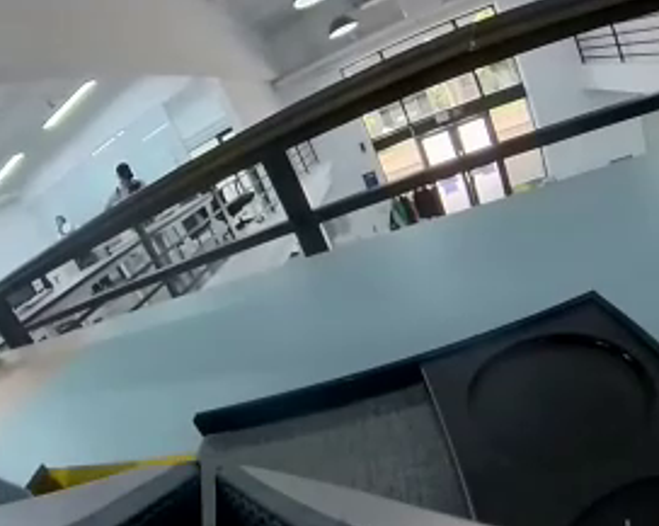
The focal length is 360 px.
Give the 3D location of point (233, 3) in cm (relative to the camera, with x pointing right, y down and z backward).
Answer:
(-133.2, -442.2, -540.8)

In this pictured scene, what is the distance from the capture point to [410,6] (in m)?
6.351

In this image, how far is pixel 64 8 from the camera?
2.252 metres

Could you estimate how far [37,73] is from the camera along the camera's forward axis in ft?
6.518

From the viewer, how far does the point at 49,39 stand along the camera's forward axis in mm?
2077

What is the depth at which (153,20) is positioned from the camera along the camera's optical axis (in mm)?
3574

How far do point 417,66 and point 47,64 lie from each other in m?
2.843

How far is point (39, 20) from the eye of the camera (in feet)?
6.502

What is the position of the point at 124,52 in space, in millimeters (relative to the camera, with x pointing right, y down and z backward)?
(-1888, -2180, -3000)

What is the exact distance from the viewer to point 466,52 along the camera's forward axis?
70.0 centimetres

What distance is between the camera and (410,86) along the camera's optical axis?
74.9 cm

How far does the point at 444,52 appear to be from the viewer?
0.699 m

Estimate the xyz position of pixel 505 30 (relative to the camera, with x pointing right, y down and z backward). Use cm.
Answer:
(36.0, -43.8, -66.2)

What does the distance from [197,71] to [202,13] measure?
1276mm

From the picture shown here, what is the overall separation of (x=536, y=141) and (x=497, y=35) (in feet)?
1.046
